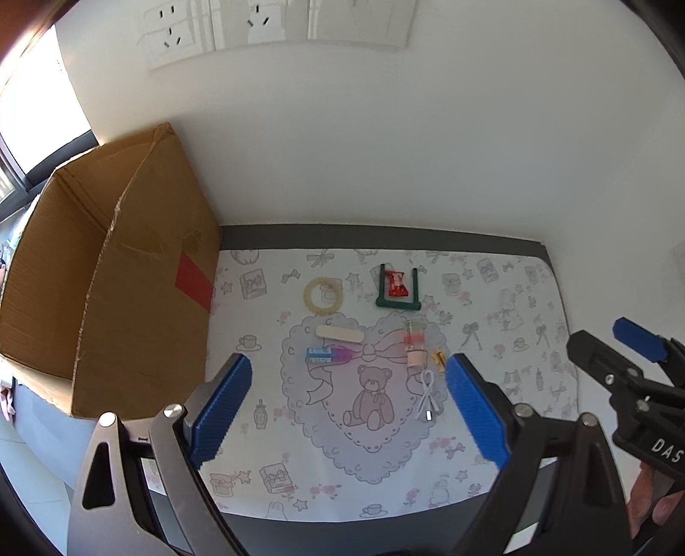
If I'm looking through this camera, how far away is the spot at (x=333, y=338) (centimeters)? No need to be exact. 33 cm
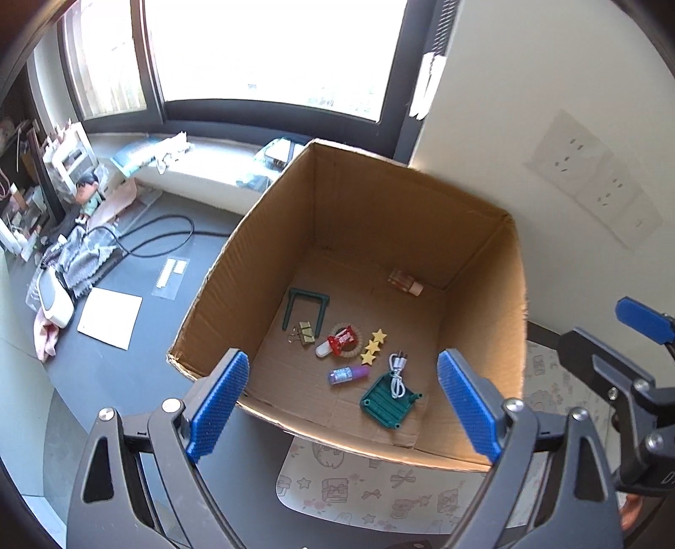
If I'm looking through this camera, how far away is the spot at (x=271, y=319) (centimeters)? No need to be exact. 37 cm
